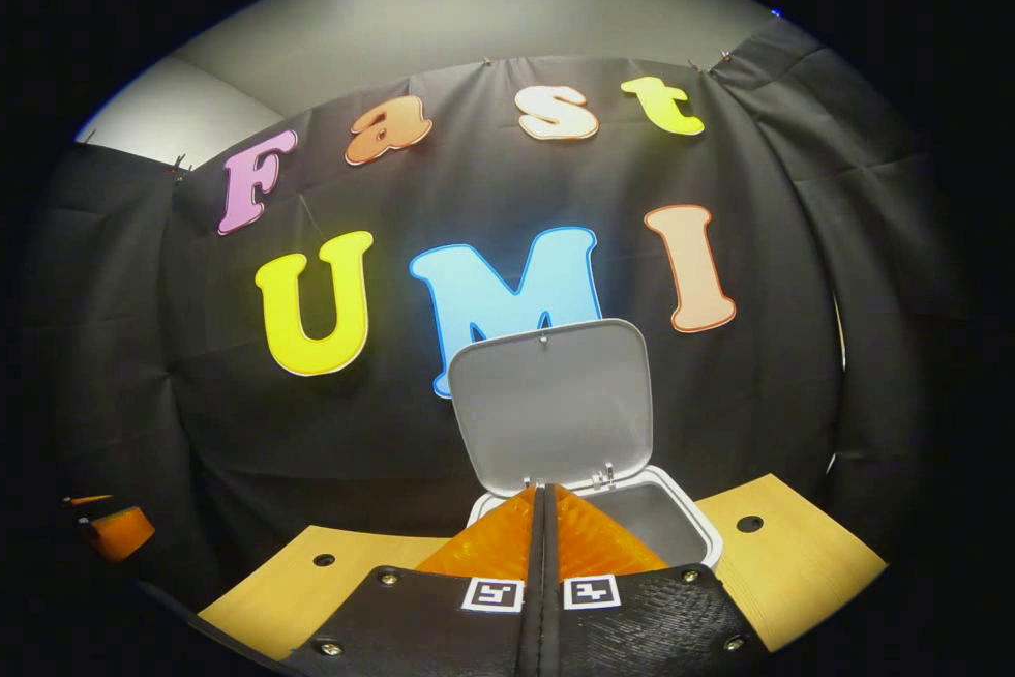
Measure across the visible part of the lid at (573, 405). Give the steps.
True size ≈ 17.7 cm
Edges: (459, 424), (649, 393)
Size in pixels = √((649 - 459)² + (424 - 393)²) = 193 px
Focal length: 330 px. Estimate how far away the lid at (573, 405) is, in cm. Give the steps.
Depth = focal length × true size / size in pixels = 330 × 17.7 / 193 = 30.3 cm
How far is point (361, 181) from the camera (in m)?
0.543
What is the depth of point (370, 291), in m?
0.552
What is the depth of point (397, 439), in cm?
56.1
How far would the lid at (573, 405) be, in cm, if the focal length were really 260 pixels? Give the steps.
Depth = focal length × true size / size in pixels = 260 × 17.7 / 193 = 23.8 cm
